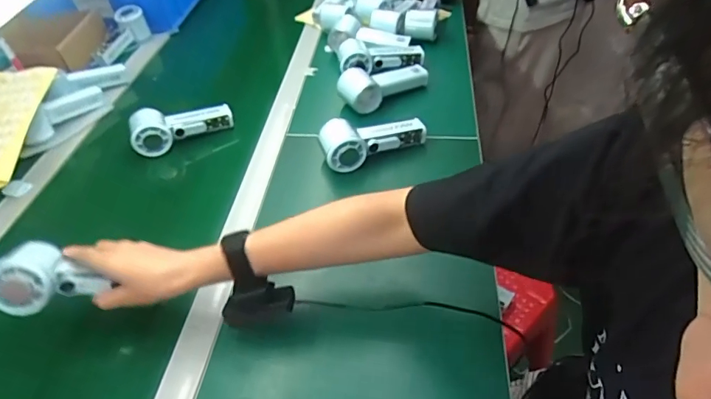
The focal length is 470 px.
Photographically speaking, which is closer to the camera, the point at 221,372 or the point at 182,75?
the point at 221,372

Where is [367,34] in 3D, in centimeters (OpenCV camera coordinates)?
(2.3, -31.1, 88.3)

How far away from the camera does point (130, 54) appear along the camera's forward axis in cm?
109.3

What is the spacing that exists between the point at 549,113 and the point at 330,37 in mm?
662

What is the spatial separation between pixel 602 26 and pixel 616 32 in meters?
0.08

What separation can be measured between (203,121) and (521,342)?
652 millimetres

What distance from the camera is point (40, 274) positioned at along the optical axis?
1.549 ft

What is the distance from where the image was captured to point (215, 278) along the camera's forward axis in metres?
0.46

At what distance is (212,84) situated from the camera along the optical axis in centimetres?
146.8

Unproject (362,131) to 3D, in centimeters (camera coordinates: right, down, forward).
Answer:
(1.0, -9.8, 67.4)

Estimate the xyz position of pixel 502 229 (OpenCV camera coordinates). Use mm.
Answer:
(108, 22, 344)

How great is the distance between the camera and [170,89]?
1.34m

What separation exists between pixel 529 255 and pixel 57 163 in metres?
0.76

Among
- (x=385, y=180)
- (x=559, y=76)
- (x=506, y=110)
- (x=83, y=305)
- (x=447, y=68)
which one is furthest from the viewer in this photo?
(x=506, y=110)

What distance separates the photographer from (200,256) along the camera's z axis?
465mm

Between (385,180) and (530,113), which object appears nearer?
(385,180)

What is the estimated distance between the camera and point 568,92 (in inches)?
48.78

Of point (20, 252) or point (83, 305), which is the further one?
point (83, 305)

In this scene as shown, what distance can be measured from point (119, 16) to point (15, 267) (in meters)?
0.77

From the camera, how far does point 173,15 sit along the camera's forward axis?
3.625ft

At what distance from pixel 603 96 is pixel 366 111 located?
0.88 m

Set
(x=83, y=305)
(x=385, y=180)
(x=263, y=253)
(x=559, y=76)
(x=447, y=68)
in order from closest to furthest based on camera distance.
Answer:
(x=263, y=253) → (x=83, y=305) → (x=385, y=180) → (x=447, y=68) → (x=559, y=76)

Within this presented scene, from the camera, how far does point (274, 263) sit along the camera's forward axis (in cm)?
45.9
